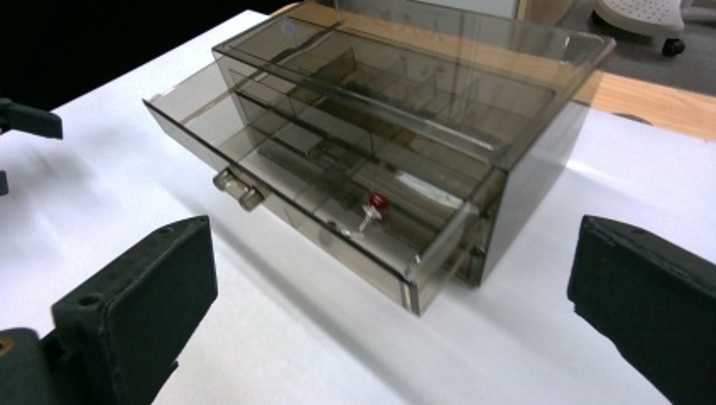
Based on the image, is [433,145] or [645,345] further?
[433,145]

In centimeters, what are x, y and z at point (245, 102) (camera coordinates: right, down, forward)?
(-9.1, -8.1, 29.7)

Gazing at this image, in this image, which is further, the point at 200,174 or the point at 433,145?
the point at 200,174

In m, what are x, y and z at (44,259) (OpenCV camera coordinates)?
(-0.257, 0.047, 0.299)

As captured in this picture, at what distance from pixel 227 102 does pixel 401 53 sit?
146mm

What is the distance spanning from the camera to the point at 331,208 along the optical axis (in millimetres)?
293

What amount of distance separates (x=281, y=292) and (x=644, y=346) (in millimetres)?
210

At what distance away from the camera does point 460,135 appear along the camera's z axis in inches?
6.63

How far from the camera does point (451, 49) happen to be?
0.273 meters

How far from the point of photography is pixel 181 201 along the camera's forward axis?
323mm

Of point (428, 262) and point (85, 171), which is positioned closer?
point (428, 262)

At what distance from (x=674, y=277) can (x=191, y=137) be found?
0.222 metres

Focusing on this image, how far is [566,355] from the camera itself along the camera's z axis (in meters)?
0.198

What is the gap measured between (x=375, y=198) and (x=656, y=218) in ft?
0.625

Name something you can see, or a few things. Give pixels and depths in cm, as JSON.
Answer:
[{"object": "small handle", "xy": [238, 191], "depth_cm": 19.4}]

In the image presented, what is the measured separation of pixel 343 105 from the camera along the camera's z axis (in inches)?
8.06

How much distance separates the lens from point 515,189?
0.581 feet

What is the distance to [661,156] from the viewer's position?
0.282m
